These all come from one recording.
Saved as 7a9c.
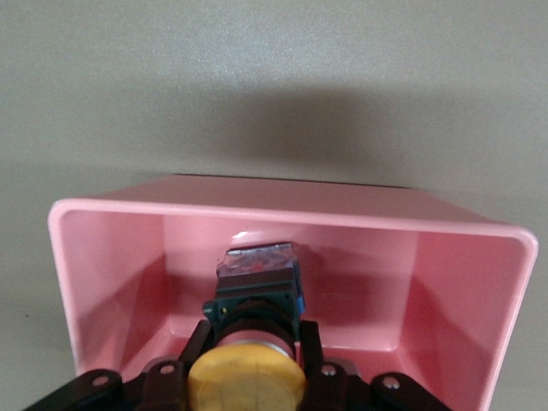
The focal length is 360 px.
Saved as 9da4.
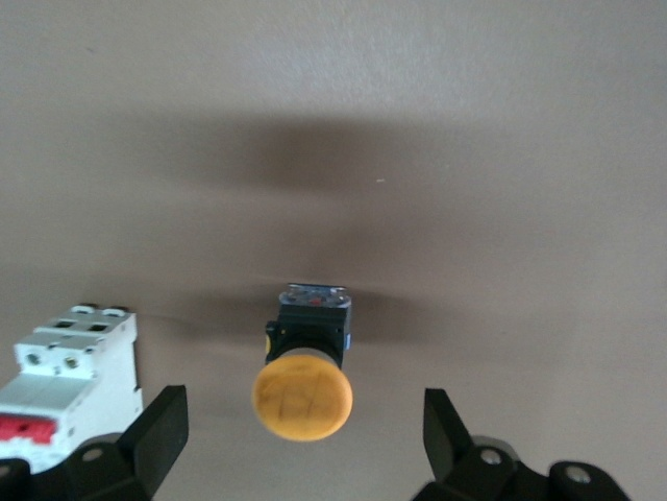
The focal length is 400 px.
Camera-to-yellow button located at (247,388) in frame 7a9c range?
10.7 centimeters
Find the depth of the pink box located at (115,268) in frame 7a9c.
13.9 centimeters
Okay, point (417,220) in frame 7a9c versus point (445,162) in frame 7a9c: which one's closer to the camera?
point (417,220) in frame 7a9c
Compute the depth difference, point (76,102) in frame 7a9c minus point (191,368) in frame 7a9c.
6.0 centimeters
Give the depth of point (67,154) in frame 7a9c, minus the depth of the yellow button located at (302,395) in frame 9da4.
2.6 centimeters
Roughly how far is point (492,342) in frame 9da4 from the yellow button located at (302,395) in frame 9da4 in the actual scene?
13.0 centimeters
